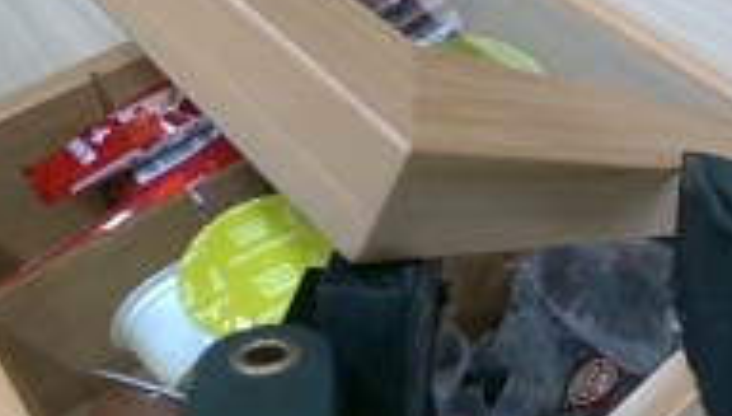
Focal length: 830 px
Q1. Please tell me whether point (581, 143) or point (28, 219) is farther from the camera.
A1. Point (28, 219)

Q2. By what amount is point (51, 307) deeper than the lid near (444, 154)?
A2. 18.2 cm

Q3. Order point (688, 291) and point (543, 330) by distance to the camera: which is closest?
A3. Point (688, 291)

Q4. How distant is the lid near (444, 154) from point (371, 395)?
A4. 2.3 cm

